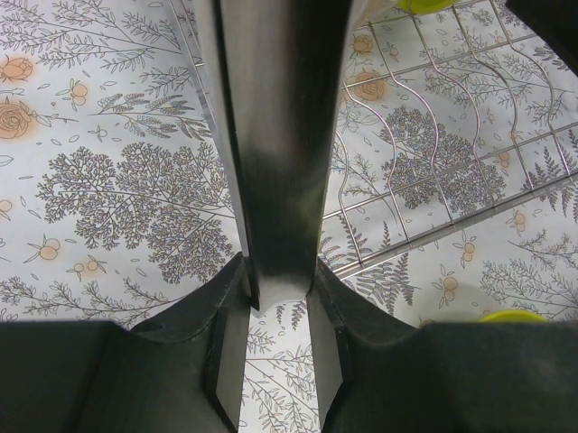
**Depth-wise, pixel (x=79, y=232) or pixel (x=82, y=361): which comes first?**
Pixel (x=82, y=361) is nearer.

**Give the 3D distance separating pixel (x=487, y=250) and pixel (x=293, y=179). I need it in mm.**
My estimate is 291 millimetres.

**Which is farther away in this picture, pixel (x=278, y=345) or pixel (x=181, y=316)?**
That would be pixel (x=278, y=345).

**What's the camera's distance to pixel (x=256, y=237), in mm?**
It's roughly 96 millimetres from the lens.

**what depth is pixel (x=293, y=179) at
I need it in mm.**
Its depth is about 80 millimetres.

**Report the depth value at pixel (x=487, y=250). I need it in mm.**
It's about 308 millimetres away.

